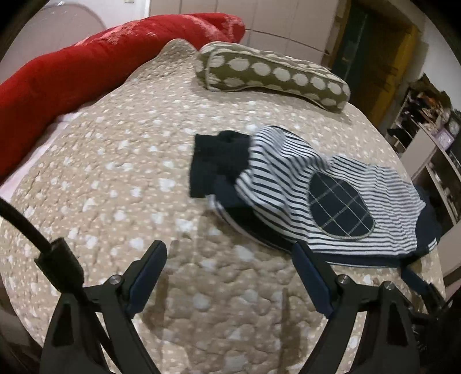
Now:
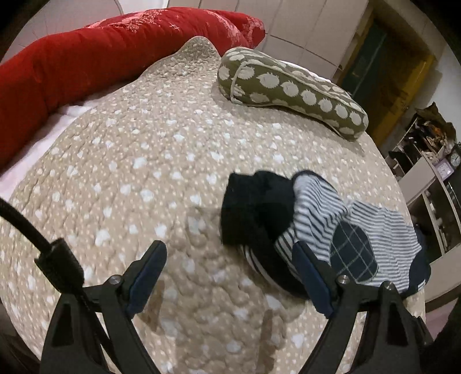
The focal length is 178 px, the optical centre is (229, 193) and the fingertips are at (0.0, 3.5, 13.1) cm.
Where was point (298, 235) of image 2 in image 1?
[256, 173]
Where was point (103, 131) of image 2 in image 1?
[93, 127]
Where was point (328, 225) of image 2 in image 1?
[297, 170]
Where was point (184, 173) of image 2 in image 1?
[159, 146]
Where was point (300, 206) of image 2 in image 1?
[253, 146]
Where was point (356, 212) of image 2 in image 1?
[339, 167]
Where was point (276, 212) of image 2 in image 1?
[233, 159]
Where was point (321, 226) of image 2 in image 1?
[287, 169]
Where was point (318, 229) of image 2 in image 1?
[283, 171]
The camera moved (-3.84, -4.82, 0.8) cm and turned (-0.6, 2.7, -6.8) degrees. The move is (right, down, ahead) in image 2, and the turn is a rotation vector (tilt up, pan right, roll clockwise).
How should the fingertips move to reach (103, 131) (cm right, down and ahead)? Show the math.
Match in image 1: (93, 127)
Lens distortion: too large to triangulate
Depth: about 19.0 cm
Right of the camera: about -17.6 cm
Down from the camera: about -8.6 cm
From the fingertips = (right, down, depth) - fingertips = (-17.6, -8.6, 19.0) - (0.0, 3.5, 13.1) = (-17.6, -12.1, 5.9) cm
Between the fingers? no
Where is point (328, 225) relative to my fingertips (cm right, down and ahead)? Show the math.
Match in image 1: (297, 170)
Lens distortion: too large to triangulate
Depth: about 14.9 cm
Right of the camera: about 9.5 cm
Down from the camera: about 3.0 cm
From the fingertips = (right, down, depth) - fingertips = (9.5, 3.0, 14.9) - (0.0, 3.5, 13.1) = (9.5, -0.5, 1.8) cm
Between the fingers? no
